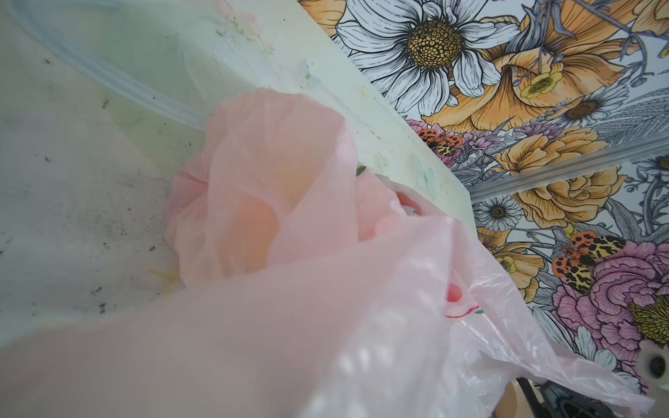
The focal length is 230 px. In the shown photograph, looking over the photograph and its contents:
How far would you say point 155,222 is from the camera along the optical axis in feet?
0.586

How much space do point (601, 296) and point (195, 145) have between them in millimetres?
901

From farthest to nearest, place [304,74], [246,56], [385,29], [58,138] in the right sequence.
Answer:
[385,29] > [304,74] > [246,56] > [58,138]

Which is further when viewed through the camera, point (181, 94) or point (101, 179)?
point (181, 94)

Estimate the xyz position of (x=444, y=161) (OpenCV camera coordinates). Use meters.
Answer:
(0.370, -0.115, 0.733)

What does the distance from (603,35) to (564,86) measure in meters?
0.095

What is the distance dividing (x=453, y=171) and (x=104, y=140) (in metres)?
0.837

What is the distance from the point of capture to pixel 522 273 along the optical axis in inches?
27.15

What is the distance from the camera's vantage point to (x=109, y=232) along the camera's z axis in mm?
160

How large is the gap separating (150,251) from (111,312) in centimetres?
4.0

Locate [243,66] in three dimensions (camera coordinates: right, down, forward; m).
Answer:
(-0.097, -0.149, 0.277)

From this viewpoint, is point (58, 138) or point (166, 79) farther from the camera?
point (166, 79)

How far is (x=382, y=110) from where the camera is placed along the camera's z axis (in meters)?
0.506

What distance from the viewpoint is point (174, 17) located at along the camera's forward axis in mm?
233

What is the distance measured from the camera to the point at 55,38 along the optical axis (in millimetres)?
167

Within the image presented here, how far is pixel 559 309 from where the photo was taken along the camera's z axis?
2.008 feet

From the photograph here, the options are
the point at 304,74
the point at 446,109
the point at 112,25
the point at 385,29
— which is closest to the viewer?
the point at 112,25

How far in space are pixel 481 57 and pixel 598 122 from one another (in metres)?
0.375

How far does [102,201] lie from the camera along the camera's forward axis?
0.161 m

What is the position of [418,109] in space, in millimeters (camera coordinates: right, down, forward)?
(222, -206, 562)

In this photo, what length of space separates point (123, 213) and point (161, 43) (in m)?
0.153

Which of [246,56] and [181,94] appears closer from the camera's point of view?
[181,94]

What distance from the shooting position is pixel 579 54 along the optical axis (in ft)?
1.418
